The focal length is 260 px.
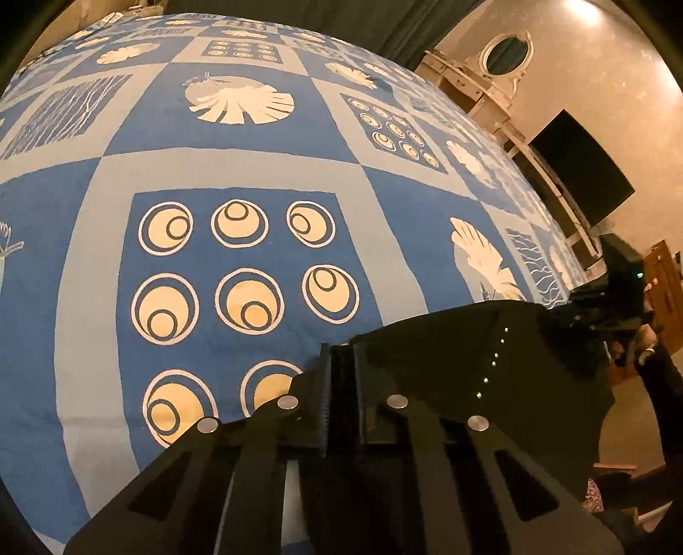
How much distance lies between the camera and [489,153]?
0.644 meters

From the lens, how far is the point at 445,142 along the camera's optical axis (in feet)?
1.436

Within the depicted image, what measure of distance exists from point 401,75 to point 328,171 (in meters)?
0.971

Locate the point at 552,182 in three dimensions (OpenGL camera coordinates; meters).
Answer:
(1.551, 0.772, -1.352)

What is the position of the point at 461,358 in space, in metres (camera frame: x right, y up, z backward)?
(0.078, -0.047, -0.154)

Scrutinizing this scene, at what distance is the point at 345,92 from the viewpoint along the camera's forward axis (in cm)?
34.6

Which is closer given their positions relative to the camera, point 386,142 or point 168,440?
point 168,440

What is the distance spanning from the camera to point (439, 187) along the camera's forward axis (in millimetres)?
297

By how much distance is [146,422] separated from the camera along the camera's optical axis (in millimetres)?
76

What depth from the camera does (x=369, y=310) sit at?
6.06 inches

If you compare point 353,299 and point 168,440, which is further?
point 353,299

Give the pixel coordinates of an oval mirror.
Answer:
[508, 54]

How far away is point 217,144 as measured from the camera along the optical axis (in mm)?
166

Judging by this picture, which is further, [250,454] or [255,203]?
[255,203]

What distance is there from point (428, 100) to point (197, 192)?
838mm

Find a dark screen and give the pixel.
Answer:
(585,171)

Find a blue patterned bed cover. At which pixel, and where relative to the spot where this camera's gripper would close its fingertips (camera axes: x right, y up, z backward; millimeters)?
(214, 128), offset (-108, 169, -44)

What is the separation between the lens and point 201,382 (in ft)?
0.316

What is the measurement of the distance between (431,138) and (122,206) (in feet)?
1.551

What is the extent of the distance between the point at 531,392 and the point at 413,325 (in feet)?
0.429
